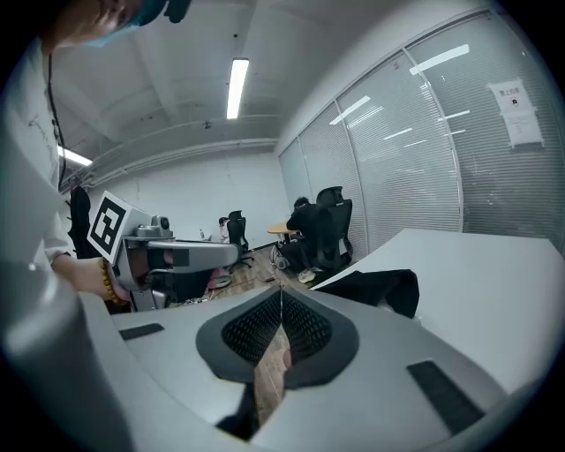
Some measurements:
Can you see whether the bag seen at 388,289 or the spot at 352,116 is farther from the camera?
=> the spot at 352,116
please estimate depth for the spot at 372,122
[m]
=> 1.122 meters
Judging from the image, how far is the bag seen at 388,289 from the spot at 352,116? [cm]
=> 192.3 centimeters
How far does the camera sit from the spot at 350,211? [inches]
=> 51.7 inches
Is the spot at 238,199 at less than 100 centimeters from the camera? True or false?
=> false
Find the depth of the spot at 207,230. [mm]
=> 3045 millimeters
